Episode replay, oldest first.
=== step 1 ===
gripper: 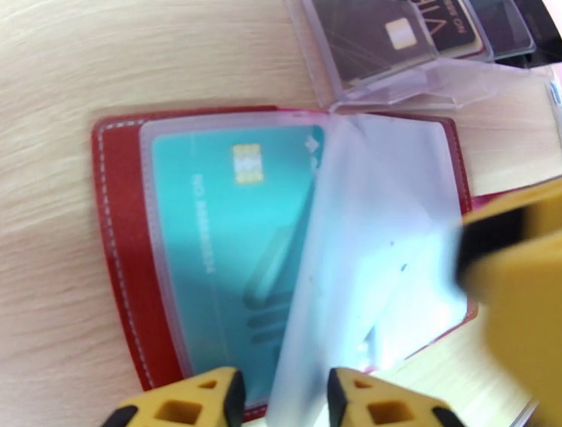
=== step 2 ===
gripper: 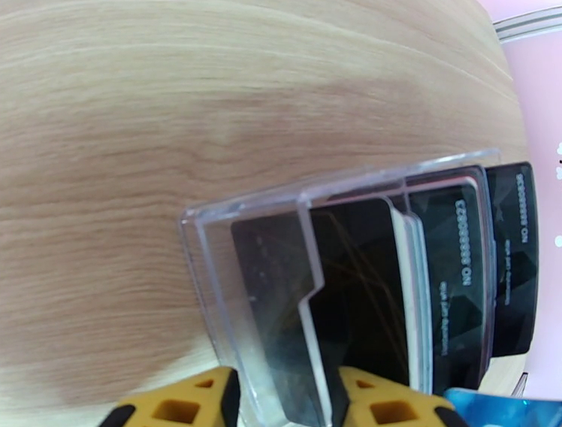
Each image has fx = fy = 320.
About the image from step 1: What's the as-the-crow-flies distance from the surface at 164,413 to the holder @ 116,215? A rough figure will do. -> 6 cm
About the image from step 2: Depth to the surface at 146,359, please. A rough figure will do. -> 9 cm
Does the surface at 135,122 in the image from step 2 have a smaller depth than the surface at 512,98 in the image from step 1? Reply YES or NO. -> YES
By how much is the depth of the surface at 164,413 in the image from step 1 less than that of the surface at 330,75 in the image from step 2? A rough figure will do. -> 8 cm
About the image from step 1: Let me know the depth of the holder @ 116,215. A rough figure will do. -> 8 cm
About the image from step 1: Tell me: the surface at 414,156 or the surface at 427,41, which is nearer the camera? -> the surface at 427,41
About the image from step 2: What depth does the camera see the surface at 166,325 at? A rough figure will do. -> 10 cm
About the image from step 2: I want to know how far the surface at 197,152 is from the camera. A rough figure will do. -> 11 cm
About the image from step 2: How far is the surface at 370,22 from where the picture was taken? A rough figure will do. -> 16 cm
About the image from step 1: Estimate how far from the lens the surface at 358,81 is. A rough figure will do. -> 10 cm
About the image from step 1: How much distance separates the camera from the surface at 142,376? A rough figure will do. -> 8 cm
